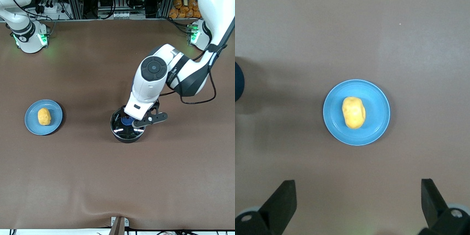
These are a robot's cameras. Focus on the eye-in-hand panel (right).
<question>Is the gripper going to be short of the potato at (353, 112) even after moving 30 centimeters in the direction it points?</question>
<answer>yes</answer>
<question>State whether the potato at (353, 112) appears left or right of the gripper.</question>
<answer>left</answer>
